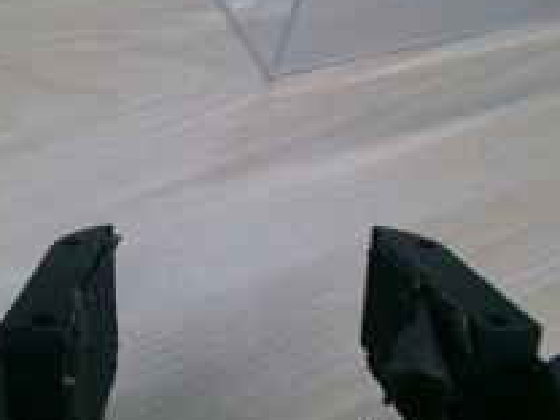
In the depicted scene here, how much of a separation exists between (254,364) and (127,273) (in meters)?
0.039

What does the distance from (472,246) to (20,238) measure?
126mm

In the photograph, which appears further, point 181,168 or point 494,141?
point 494,141

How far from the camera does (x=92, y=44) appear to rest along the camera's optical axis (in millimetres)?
184

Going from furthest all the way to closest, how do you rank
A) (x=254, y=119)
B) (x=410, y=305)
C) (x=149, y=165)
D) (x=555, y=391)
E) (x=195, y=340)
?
(x=254, y=119) → (x=149, y=165) → (x=195, y=340) → (x=410, y=305) → (x=555, y=391)

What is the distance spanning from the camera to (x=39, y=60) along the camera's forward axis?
0.175m

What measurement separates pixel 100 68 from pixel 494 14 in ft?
0.461

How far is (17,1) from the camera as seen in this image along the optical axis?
18.6cm

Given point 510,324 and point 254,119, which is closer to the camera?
point 510,324

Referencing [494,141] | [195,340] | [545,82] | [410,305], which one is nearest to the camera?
[410,305]

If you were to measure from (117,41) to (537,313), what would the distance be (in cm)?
14.9

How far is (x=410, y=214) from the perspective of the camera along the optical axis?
178 millimetres

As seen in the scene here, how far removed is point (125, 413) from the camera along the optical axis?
12.5 centimetres

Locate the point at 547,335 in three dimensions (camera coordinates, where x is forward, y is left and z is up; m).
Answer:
(0.167, -0.071, -0.034)

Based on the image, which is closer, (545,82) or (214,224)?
(214,224)

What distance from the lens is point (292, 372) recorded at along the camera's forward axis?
141mm

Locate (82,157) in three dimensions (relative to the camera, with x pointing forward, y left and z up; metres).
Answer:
(0.159, 0.056, 0.015)

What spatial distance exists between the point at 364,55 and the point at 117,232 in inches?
4.27

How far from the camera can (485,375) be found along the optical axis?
0.075 m

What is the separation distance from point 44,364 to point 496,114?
0.184 metres

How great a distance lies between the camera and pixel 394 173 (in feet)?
0.610

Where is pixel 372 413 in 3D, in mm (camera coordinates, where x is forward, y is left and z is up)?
(141, -22, -48)

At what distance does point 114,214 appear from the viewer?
0.498 feet
